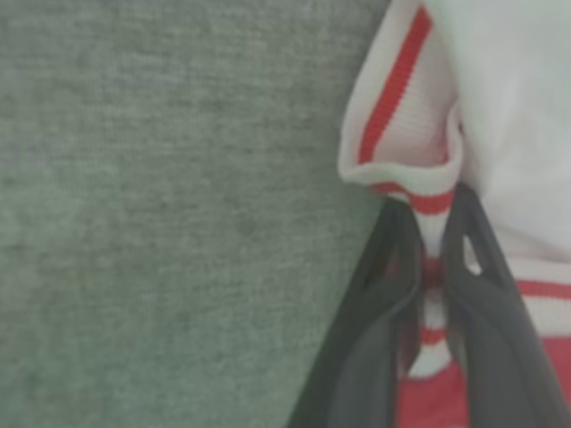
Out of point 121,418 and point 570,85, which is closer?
point 570,85

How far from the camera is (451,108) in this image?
0.295ft

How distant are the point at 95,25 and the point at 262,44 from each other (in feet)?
0.076

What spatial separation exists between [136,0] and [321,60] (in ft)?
0.091

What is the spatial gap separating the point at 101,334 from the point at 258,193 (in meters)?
0.035

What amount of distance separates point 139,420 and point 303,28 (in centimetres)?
7.5

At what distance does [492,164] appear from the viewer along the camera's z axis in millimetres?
90

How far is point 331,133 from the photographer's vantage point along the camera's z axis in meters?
0.096

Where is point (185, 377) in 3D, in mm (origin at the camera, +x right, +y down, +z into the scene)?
(-16, 29, 110)

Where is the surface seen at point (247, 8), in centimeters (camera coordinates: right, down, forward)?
(-0.6, -3.2, 8.9)

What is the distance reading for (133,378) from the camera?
11.0 cm

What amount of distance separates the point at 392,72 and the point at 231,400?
6.7 cm

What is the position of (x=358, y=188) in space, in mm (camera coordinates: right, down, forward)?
(13, -5, 100)

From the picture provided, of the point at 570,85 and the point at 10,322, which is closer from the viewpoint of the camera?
the point at 570,85

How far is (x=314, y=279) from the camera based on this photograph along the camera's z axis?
106 millimetres

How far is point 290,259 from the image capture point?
10.4 cm

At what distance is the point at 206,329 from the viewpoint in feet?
0.353

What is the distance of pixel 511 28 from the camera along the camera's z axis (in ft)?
0.271

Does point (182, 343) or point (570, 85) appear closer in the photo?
point (570, 85)

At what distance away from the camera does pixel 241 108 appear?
94 mm
